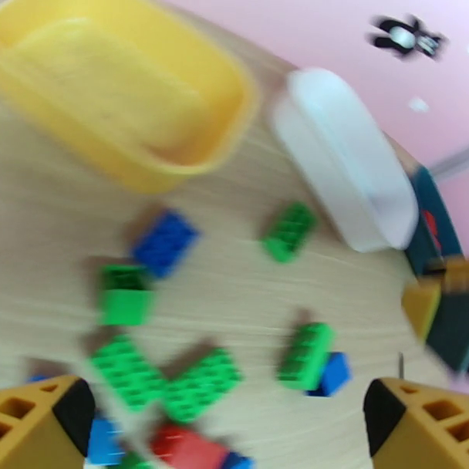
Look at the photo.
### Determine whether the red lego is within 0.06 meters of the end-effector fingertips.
no

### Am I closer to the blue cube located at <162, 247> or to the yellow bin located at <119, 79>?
blue cube

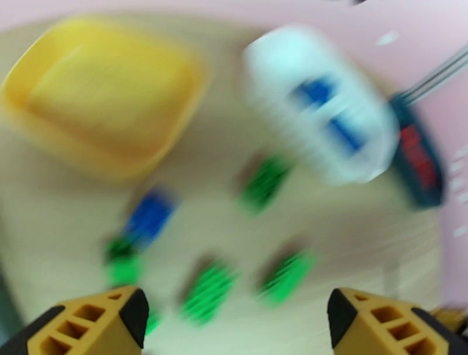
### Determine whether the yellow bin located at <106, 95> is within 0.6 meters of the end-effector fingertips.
yes

